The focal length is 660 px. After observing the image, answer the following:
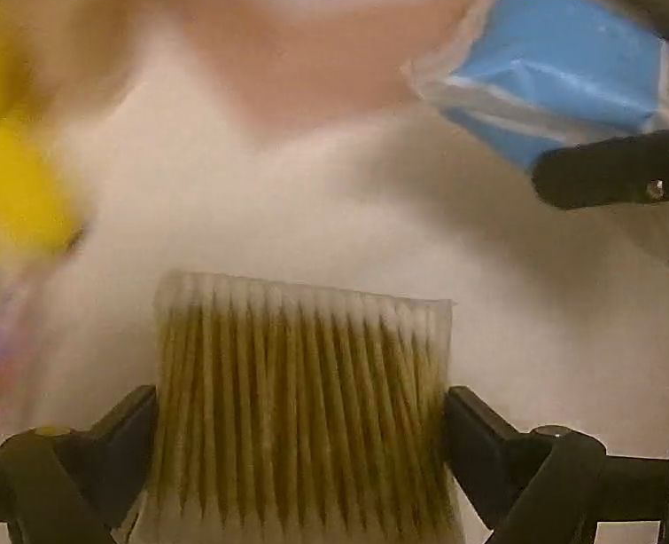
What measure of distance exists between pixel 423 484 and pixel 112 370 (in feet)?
0.42

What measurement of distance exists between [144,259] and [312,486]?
148 millimetres

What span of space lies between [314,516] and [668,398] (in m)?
0.19

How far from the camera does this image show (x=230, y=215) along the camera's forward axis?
0.879 feet

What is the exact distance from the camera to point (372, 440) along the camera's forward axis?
128 mm

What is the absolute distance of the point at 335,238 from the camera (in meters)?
0.27

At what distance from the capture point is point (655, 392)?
0.25 m

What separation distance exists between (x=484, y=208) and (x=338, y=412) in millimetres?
192

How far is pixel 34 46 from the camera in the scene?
0.25m

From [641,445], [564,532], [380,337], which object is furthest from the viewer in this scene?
[641,445]

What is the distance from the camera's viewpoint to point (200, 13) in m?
0.30

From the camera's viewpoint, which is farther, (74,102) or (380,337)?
(74,102)

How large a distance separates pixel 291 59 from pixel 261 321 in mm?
162

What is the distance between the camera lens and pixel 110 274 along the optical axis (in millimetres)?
238

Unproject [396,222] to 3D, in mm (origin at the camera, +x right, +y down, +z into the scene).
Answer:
(27, -21, 284)

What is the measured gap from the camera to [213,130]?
299 millimetres

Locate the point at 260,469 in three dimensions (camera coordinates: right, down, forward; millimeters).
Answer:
(-14, 38, 122)

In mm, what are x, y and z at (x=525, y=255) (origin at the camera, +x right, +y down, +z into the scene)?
(85, -7, 285)

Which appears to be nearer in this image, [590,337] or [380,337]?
[380,337]

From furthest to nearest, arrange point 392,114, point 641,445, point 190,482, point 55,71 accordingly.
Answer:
point 392,114
point 55,71
point 641,445
point 190,482

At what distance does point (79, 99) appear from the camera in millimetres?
279

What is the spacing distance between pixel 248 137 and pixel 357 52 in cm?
6.3

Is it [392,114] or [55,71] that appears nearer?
[55,71]
